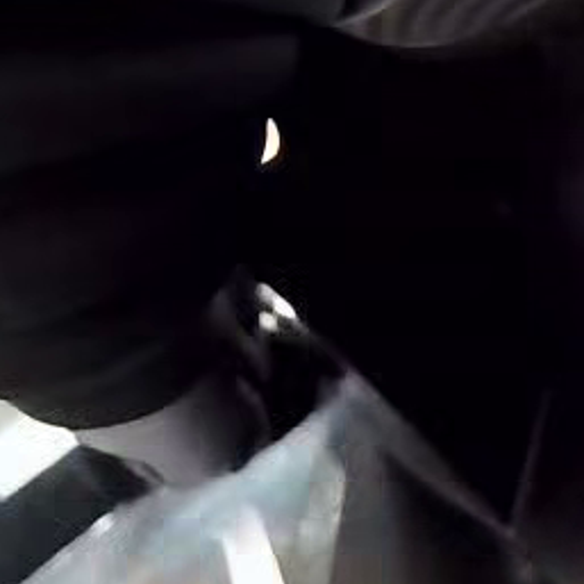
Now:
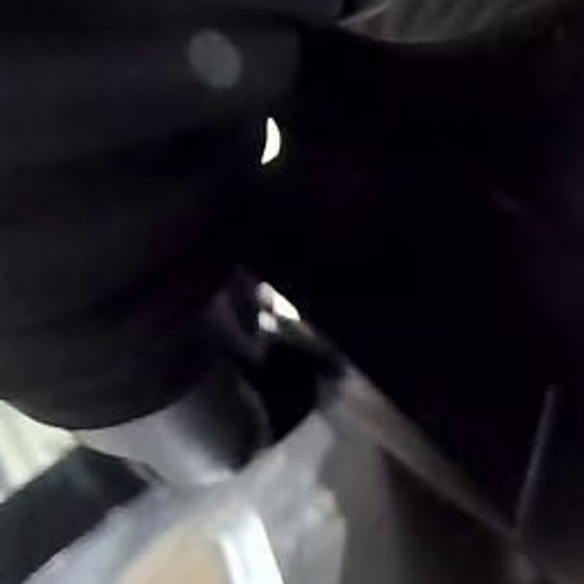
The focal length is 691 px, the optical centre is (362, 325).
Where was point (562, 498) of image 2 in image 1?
on the gripper
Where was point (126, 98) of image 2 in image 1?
on the gripper
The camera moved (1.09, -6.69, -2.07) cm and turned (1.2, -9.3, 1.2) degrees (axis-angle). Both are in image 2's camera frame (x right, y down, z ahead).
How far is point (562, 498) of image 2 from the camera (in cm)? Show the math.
Match in image 1: it moves with the camera, so can't triangulate
Estimated depth ≈ 7.2 cm
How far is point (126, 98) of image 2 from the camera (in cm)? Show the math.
Match in image 1: it moves with the camera, so can't triangulate
Estimated depth ≈ 4.7 cm
